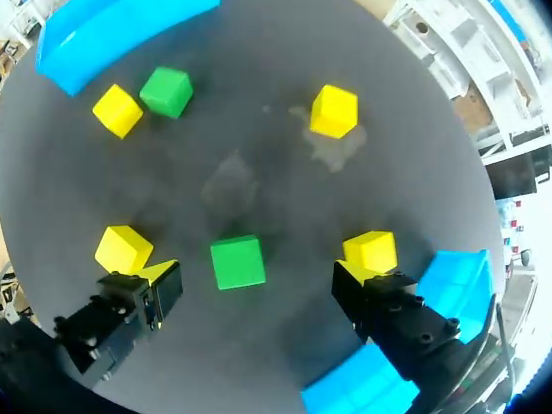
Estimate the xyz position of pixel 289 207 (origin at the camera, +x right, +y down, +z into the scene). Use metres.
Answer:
(0.010, 0.000, 0.157)

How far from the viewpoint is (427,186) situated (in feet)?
0.58

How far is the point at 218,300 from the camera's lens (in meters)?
0.14

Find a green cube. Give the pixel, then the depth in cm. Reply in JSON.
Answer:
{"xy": [236, 262], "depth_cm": 12.2}

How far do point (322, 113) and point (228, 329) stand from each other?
0.18m

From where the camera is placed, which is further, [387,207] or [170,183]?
[387,207]

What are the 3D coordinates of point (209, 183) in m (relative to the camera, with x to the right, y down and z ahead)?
(-0.049, -0.017, 0.150)

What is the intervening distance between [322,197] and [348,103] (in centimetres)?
7.6

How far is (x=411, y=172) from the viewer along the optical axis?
0.18 metres

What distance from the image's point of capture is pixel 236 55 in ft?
0.53

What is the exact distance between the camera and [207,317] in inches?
5.62

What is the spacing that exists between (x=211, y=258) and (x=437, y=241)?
0.22 metres

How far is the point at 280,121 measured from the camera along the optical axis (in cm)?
16.1

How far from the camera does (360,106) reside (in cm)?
17.3

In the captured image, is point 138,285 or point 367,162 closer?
point 138,285

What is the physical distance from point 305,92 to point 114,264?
204 millimetres

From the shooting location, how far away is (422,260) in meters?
0.17
